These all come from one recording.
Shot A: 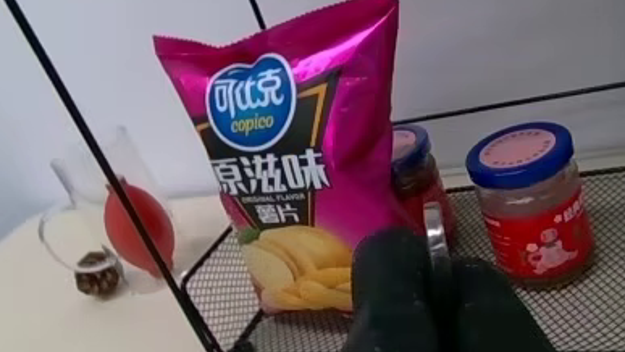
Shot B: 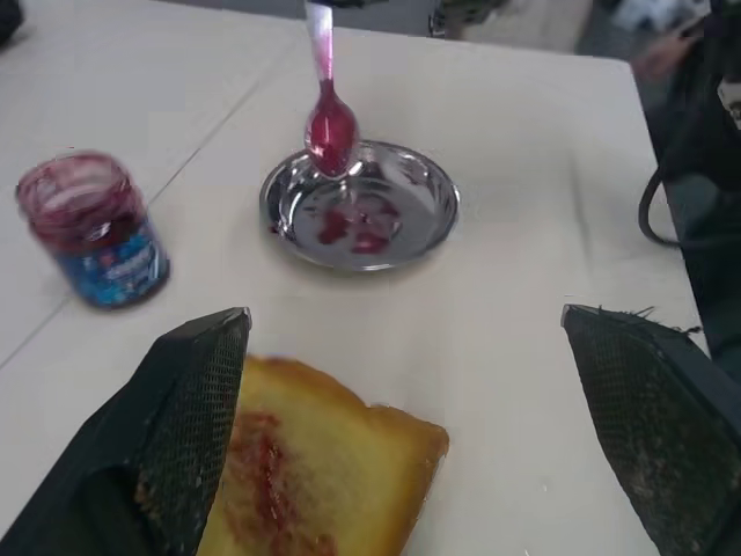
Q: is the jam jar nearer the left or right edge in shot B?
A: left
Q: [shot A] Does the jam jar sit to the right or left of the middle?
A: right
